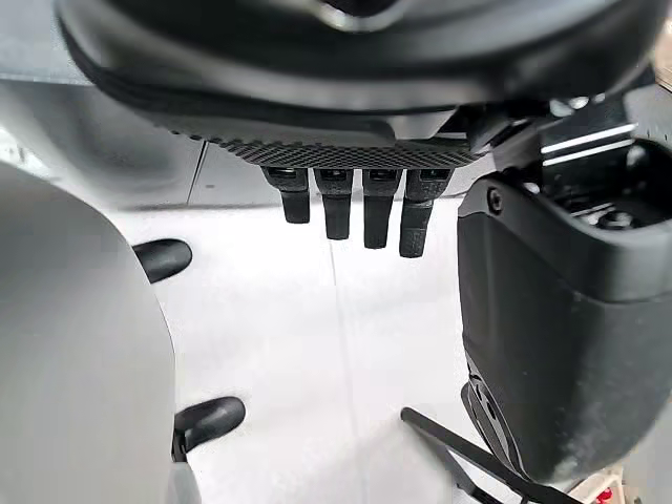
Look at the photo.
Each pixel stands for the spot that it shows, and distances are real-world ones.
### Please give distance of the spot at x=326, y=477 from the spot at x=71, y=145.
I'd say 634 mm.

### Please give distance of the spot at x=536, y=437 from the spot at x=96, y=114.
I'd say 220 mm.

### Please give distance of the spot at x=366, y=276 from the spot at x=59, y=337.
I'd say 555 mm.

